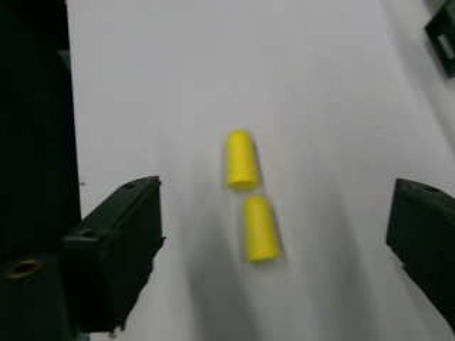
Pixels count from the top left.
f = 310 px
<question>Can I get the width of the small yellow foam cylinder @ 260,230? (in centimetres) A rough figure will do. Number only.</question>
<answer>1</answer>
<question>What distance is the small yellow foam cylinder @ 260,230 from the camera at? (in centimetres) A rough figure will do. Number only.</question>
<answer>11</answer>
